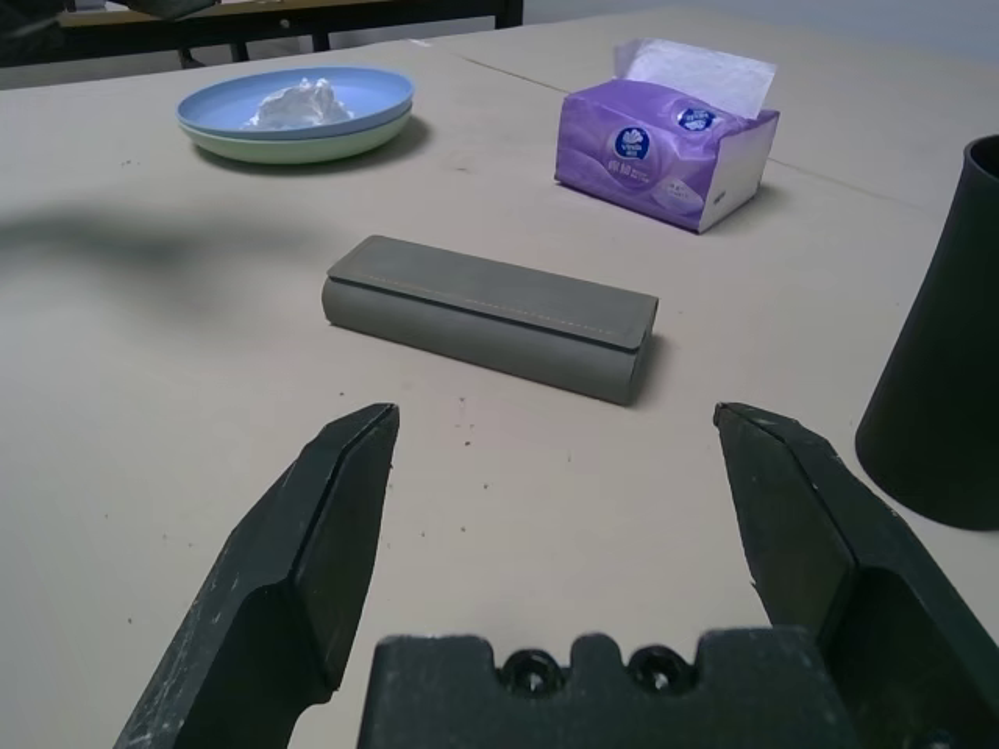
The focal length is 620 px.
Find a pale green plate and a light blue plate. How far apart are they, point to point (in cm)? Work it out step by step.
Pale green plate: pixel (336, 147), depth ≈ 44.7 cm
Light blue plate: pixel (219, 103), depth ≈ 51.6 cm
Gap in the image plane ≈ 13.3 cm
Depth gap = 51.6 - 44.7 = 6.9 cm
Straight-line distance = √(gap in the image plane² + depth gap²) = √(13.3² + 6.9²) = 15.0 cm
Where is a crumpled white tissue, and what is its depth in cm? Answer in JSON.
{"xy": [305, 103], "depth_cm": 44.8}
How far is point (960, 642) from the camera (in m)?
0.066
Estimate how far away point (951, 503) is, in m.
0.209
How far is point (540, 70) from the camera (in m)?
0.716
